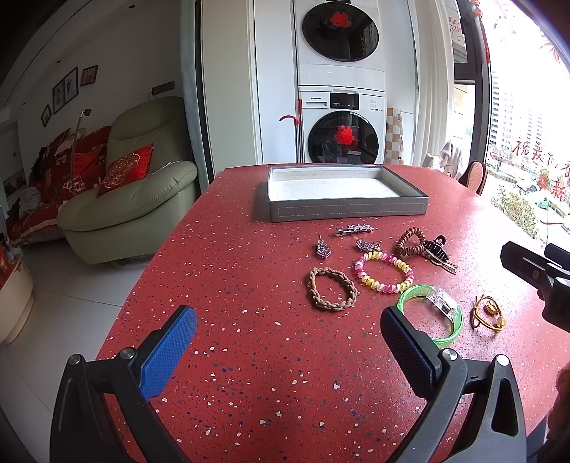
* **distance to the spot at pixel x=261, y=262 minus distance to the spot at pixel x=279, y=417:** 14.9 cm
* **the spot at pixel x=162, y=404 or the spot at pixel x=324, y=101 in front:** the spot at pixel x=162, y=404
* **sensor-to-spot at pixel x=259, y=344 distance:** 17.7 cm
* **depth at the spot at pixel x=174, y=210:** 96.4 cm
* **dist the spot at pixel x=279, y=417 to the spot at pixel x=174, y=210:** 104.5 cm
* **the spot at pixel x=299, y=112 depth:** 109.2 cm
* **3D distance between the spot at pixel x=261, y=262 and the spot at pixel x=162, y=404:** 19.6 cm
* **3D dist the spot at pixel x=299, y=112 to the spot at pixel x=324, y=101:** 25.2 cm
